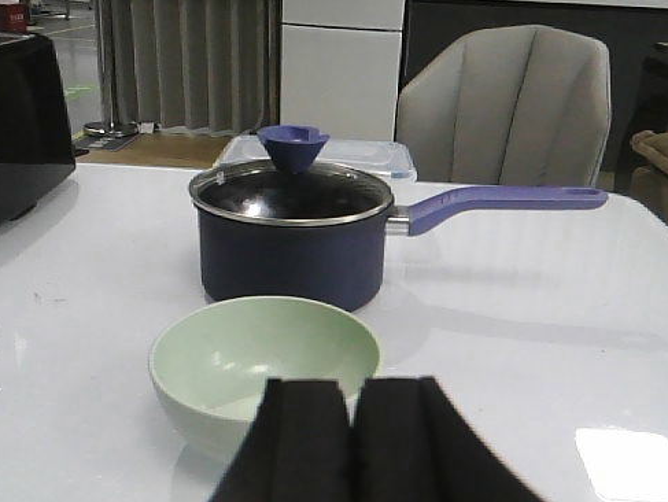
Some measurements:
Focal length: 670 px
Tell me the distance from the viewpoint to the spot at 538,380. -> 49cm.
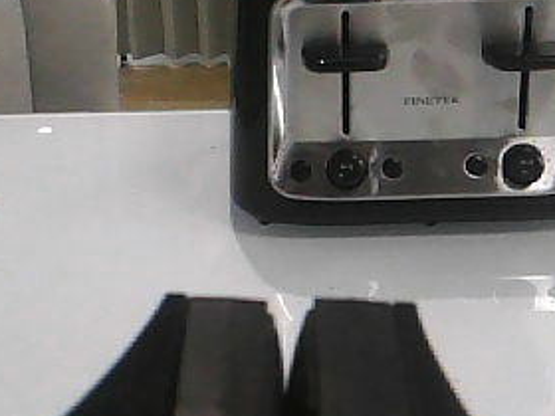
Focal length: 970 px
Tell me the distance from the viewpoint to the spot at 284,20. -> 60cm.
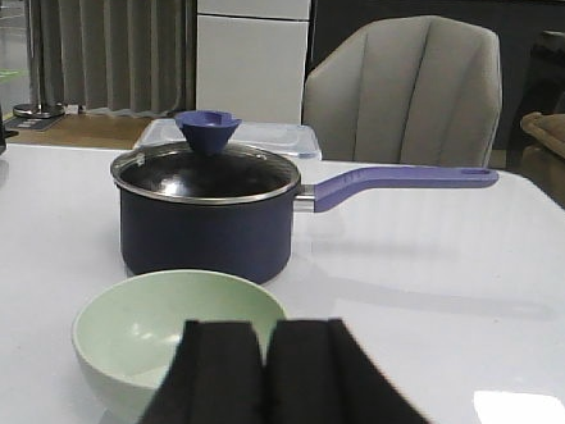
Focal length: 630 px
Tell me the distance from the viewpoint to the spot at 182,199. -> 51cm.
